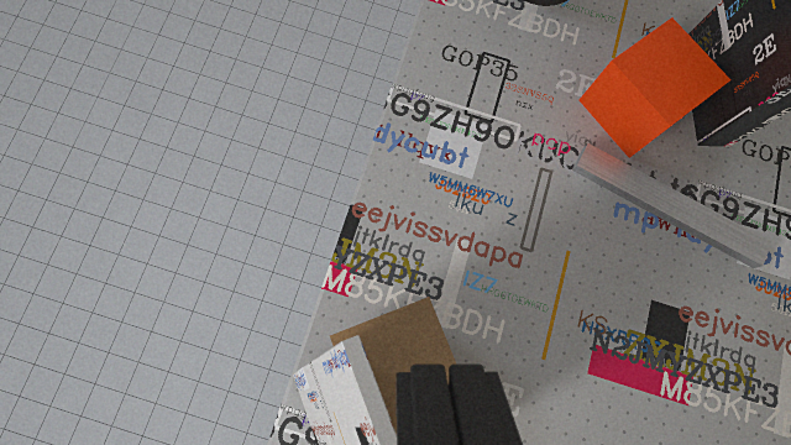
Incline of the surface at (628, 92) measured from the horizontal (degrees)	90
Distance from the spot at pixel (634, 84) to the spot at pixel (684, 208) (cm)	7.8
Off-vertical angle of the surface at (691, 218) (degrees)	89
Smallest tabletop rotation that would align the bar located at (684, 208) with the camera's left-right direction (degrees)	29
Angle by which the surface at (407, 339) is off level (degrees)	0
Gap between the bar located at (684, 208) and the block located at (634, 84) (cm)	0.8
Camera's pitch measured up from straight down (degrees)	15
